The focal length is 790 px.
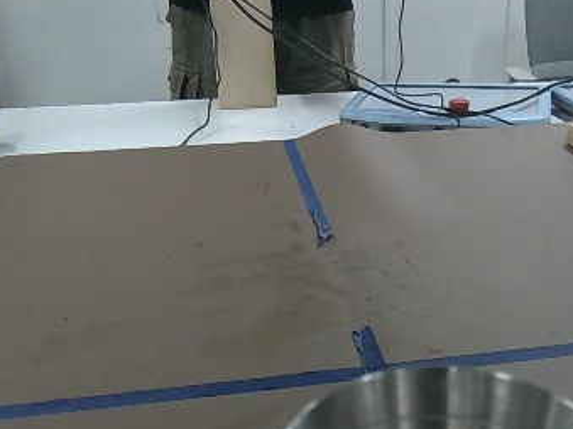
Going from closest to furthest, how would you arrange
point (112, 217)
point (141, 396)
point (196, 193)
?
point (141, 396)
point (112, 217)
point (196, 193)

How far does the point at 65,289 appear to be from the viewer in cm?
44.2

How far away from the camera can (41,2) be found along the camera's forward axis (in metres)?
2.437

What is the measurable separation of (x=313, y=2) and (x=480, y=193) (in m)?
1.112

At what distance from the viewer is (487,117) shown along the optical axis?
1.062 meters

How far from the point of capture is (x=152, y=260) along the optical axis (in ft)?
1.555

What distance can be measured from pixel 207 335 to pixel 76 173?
1.006 ft

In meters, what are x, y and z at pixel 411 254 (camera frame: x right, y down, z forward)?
(0.075, 0.024, 0.465)

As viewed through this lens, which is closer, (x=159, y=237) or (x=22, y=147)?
(x=159, y=237)

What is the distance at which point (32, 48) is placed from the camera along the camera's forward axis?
247.6 cm

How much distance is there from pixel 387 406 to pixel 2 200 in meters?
0.492

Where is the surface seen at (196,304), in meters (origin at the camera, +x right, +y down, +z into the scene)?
(-0.047, 0.048, 0.415)

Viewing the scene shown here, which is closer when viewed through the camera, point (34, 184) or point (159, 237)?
point (159, 237)

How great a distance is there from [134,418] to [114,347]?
2.53 inches

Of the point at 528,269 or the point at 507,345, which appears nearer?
the point at 507,345

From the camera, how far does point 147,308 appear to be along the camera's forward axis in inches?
16.39

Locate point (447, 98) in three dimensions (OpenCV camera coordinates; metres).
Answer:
(0.242, -0.174, 1.183)

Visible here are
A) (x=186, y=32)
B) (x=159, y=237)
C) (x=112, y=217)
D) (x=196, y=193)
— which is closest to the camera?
(x=159, y=237)

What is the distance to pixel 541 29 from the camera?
2262 millimetres

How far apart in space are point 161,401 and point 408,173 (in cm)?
33.8

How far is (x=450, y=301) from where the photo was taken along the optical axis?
0.403 metres

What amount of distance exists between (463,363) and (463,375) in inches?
7.21

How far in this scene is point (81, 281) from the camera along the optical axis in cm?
45.3
